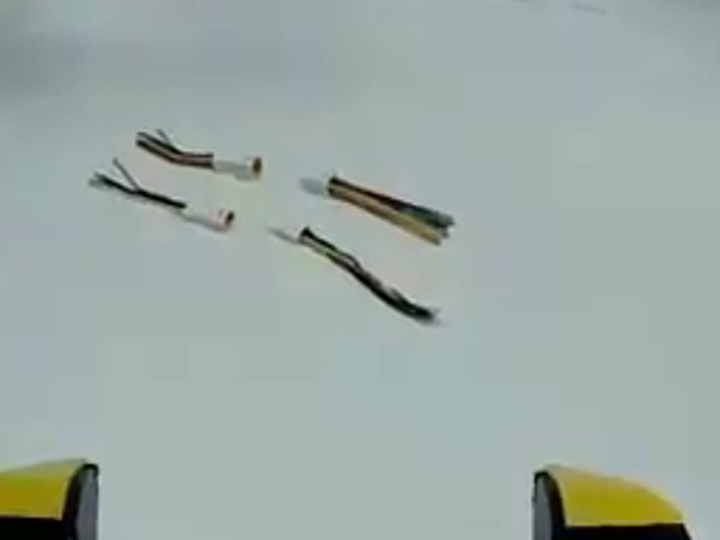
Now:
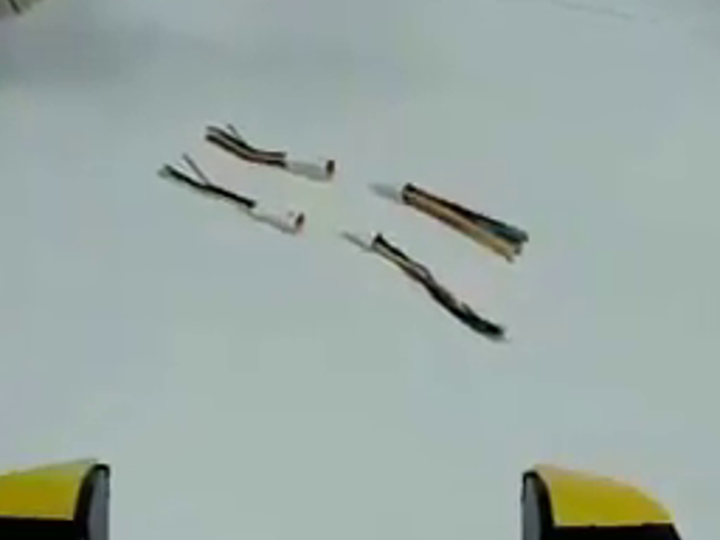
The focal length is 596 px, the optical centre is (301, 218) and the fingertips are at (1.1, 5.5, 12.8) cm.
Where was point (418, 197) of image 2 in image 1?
[344, 190]
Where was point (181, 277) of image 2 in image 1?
[117, 281]
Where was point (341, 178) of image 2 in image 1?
[268, 175]
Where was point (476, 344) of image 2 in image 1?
[409, 330]
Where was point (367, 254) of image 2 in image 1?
[295, 248]
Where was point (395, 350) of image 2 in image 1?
[329, 341]
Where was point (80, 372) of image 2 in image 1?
[26, 382]
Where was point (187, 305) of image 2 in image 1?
[124, 309]
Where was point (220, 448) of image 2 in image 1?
[168, 448]
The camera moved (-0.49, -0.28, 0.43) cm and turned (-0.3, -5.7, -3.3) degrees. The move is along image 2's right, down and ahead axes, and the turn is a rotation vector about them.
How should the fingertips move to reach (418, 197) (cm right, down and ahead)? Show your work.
In image 1: (344, 190)
Lens distortion: too large to triangulate
Depth ≈ 29.7 cm
Right of the camera = (x - centre x) · depth / focal length = (418 - 301) · 29.7 / 596 = 5.8 cm
Down from the camera = (y - centre y) · depth / focal length = (197 - 218) · 29.7 / 596 = -1.0 cm
From the fingertips = (right, down, depth) - fingertips = (5.8, -1.0, 29.7) - (1.1, 5.5, 12.8) = (4.7, -6.5, 16.9) cm
Is that point where the fingertips would close? no
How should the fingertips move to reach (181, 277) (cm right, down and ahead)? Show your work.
In image 1: (117, 281)
Lens distortion: small
With the camera's turn undone = (117, 281) rotated by (0.3, 5.7, 3.3) degrees = (177, 268)
Disparity in y = 268 - 277 = -9 px, too small to triangulate
Depth ≈ 28.2 cm
Right of the camera = (x - centre x) · depth / focal length = (181 - 301) · 28.2 / 596 = -5.7 cm
Down from the camera = (y - centre y) · depth / focal length = (277 - 218) · 28.2 / 596 = 2.8 cm
From the fingertips = (right, down, depth) - fingertips = (-5.7, 2.8, 28.2) - (1.1, 5.5, 12.8) = (-6.8, -2.7, 15.4) cm
Is that point where the fingertips would close? no
